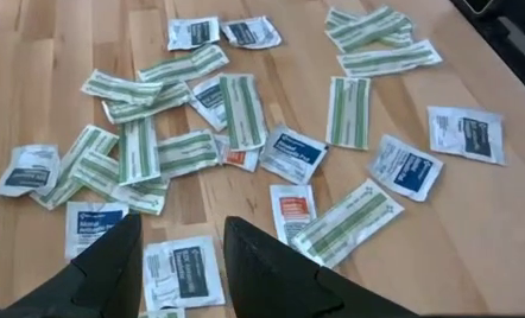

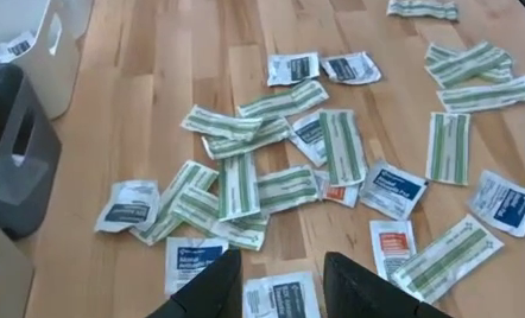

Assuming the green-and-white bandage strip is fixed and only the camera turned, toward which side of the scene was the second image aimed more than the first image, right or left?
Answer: Left
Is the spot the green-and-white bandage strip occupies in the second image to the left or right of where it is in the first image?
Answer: Right
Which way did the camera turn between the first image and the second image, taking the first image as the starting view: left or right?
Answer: Left
